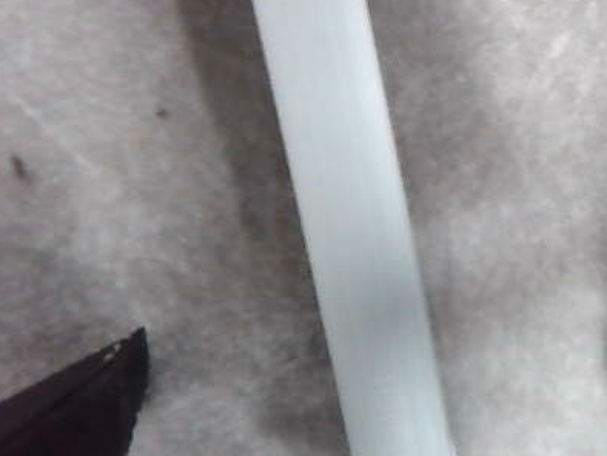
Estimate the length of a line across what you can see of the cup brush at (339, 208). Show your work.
True size ≈ 1.8 cm
Endpoints: (301, 217), (405, 195)
Size in the image = √((405 - 301)² + (217 - 195)²) = 106 px
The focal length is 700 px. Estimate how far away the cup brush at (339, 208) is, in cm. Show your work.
Distance = focal length × true size / size in the image = 700 × 1.8 / 106 = 11.9 cm
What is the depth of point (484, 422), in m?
0.14
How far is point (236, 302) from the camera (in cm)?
13.5
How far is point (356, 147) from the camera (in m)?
0.12
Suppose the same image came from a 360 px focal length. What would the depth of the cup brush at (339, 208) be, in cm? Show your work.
Distance = focal length × true size / size in the image = 360 × 1.8 / 106 = 6.1 cm
